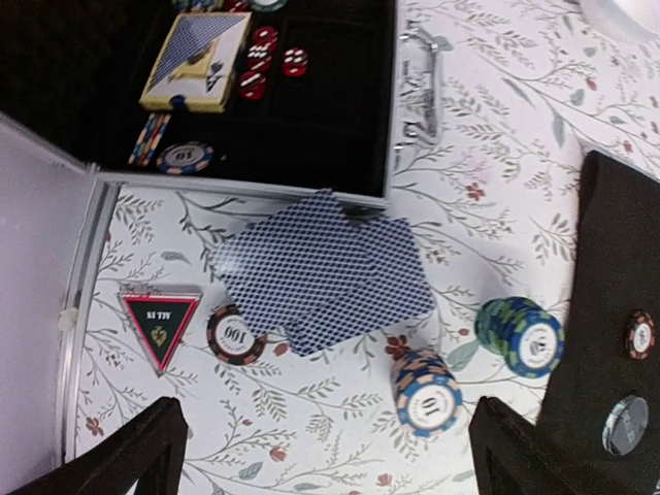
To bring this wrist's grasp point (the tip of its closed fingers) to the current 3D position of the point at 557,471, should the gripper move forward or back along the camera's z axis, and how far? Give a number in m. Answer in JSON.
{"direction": "back", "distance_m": 0.042}

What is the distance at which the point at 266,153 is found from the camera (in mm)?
236

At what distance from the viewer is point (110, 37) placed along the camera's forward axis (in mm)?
193

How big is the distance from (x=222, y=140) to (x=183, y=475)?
255mm

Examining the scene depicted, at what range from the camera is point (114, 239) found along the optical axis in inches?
9.22

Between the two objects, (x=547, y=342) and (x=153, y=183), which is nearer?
(x=547, y=342)

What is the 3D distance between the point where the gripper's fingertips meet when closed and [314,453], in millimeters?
159

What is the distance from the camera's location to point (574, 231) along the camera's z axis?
0.794 feet

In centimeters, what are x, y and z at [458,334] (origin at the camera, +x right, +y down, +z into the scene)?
(9.3, 6.5, 23.1)

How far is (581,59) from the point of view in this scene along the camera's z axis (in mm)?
265

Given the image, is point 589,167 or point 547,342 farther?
point 589,167

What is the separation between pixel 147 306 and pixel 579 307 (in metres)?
0.33

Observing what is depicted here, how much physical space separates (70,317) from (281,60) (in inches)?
11.09

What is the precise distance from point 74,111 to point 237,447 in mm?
258

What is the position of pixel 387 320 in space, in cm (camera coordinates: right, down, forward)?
(3.7, 4.7, 20.9)

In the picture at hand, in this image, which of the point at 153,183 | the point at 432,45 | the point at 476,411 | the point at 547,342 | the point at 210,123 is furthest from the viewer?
the point at 432,45

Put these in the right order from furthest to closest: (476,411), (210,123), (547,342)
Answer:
1. (210,123)
2. (547,342)
3. (476,411)

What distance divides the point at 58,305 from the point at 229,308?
183 mm

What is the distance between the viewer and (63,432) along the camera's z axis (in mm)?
220

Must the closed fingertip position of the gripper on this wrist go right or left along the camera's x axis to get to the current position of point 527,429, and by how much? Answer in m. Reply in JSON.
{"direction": "right", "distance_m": 0.049}

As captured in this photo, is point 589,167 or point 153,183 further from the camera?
point 589,167

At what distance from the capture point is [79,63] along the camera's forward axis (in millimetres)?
169

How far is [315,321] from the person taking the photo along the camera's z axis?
0.21 m

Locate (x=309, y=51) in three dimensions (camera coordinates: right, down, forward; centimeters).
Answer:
(-1.4, -14.9, 24.5)

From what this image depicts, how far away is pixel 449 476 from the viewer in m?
0.22

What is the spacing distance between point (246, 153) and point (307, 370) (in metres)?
0.16

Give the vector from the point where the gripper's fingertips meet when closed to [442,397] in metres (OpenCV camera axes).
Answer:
(0.066, 0.036, 0.087)
